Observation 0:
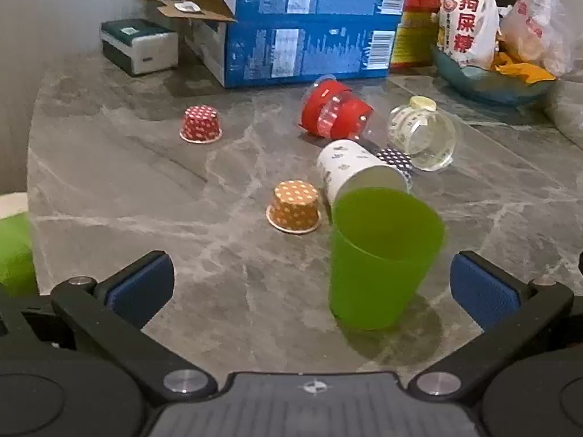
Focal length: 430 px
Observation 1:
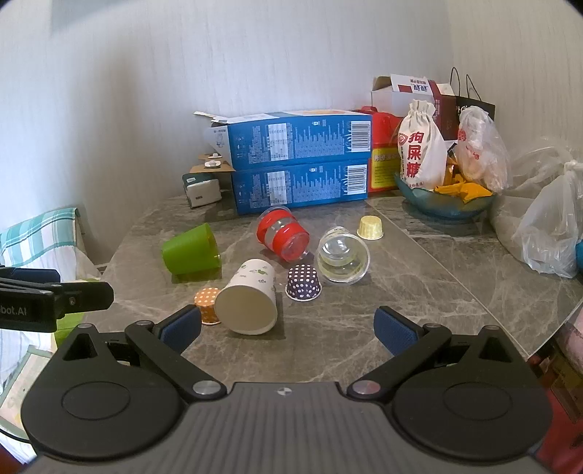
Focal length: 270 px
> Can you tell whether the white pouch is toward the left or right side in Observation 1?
right
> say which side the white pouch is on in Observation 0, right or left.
right
